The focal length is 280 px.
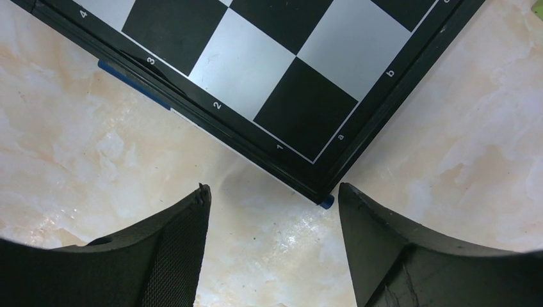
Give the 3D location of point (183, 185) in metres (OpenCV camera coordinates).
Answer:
(-0.055, 0.019, 0.163)

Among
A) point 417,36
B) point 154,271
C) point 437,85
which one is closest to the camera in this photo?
point 154,271

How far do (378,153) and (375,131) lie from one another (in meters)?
0.03

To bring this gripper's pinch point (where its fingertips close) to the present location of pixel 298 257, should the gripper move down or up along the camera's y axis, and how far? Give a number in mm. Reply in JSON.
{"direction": "down", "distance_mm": 45}

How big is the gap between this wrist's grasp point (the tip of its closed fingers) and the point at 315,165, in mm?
27

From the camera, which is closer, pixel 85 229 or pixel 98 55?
pixel 98 55

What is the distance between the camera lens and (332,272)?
0.17m

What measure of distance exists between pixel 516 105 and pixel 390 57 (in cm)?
8.0

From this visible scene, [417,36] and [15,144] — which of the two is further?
[15,144]

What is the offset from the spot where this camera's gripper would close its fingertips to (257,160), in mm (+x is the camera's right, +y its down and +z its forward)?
(-9, -16, -15)

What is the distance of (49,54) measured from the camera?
0.15 meters

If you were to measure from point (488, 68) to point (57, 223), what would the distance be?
0.868 feet

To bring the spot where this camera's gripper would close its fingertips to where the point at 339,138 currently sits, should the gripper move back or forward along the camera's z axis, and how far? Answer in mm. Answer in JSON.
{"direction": "back", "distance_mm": 19}

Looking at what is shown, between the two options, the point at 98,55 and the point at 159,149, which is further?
the point at 159,149

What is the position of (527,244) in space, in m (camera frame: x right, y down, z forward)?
(0.148, 0.054, 0.162)

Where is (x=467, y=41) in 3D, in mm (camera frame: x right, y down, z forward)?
(95, -56, 136)

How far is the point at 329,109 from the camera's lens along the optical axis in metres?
0.13

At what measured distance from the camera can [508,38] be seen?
0.441 ft

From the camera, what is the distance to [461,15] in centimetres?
11.6

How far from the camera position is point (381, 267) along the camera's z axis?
0.09 metres

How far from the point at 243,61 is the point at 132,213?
117 mm

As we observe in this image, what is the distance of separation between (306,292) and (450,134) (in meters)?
0.13

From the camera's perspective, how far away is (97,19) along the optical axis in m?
0.12

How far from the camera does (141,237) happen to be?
0.08 meters

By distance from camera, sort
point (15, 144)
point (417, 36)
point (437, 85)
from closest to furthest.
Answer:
point (417, 36), point (437, 85), point (15, 144)

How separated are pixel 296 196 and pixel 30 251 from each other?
13.0cm

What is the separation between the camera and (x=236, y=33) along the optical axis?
12.1 centimetres
